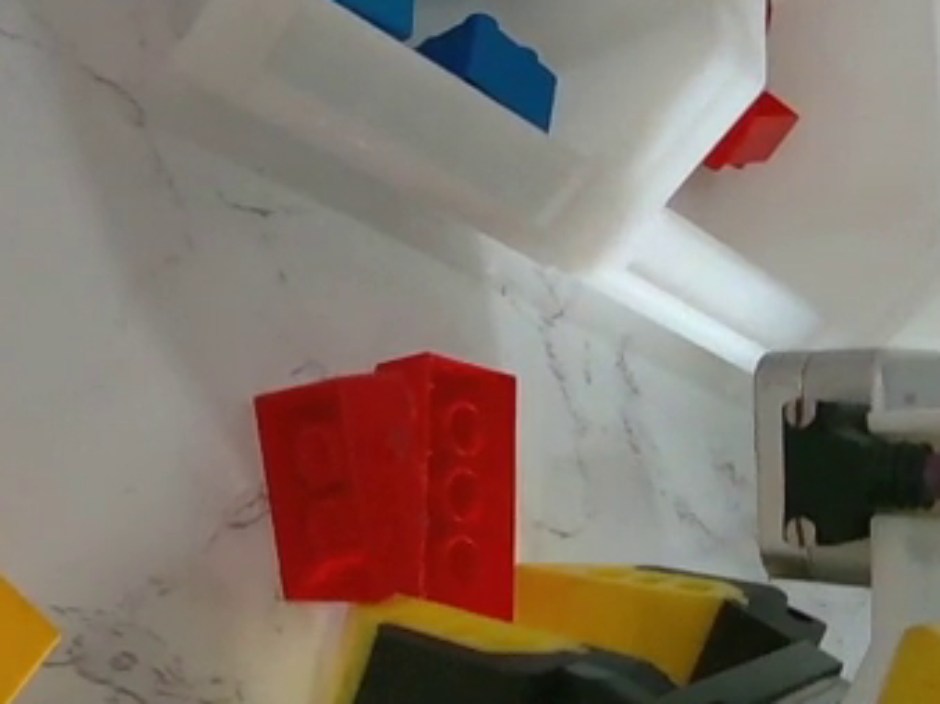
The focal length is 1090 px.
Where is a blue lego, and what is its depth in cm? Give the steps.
Position in the image: (478, 51)
Edge pixels: (448, 31), (554, 97)
Apparent size = √((554 - 448)² + (97 - 31)²) = 125 px
True size ≈ 3.3 cm
Distance = focal length × true size / apparent size = 1090 × 3.3 / 125 = 28.8 cm
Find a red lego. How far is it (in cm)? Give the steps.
Position in the image: (342, 458)
Edge pixels: (330, 379), (364, 598)
Apparent size = √((364 - 330)² + (598 - 379)²) = 222 px
True size ≈ 4.7 cm
Distance = focal length × true size / apparent size = 1090 × 4.7 / 222 = 23.1 cm
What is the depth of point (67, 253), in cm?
22.8
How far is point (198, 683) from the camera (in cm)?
23.0
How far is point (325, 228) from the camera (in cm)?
27.4
